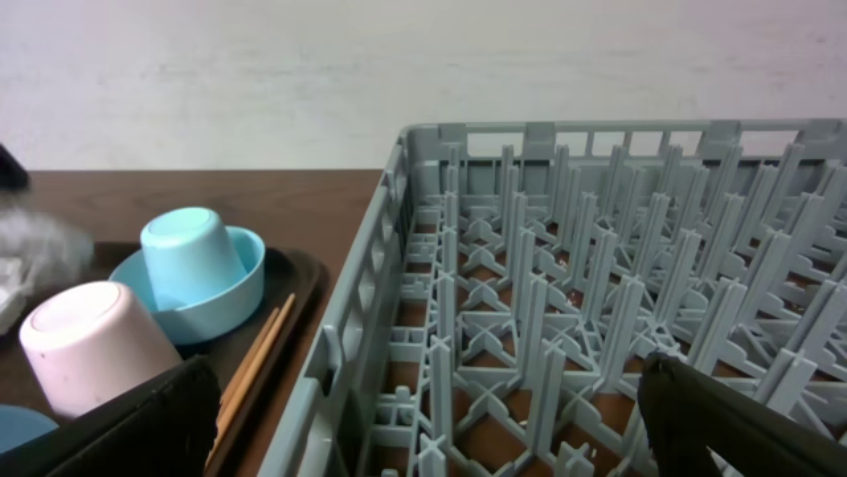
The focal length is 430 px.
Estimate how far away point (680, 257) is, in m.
0.296
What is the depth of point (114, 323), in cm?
24.0
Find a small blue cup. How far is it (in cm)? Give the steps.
Pixel: (195, 266)
Edge pixels: (178, 210), (204, 299)
Size in the image = sqrt((204 - 178)^2 + (299 - 210)^2) = 93 px
Real size: about 7.1 cm
Depth = focal length * real size / size in the image = 430 * 7.1 / 93 = 32.8 cm
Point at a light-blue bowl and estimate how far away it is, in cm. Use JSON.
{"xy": [192, 323], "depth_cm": 32.2}
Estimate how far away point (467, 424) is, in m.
0.258
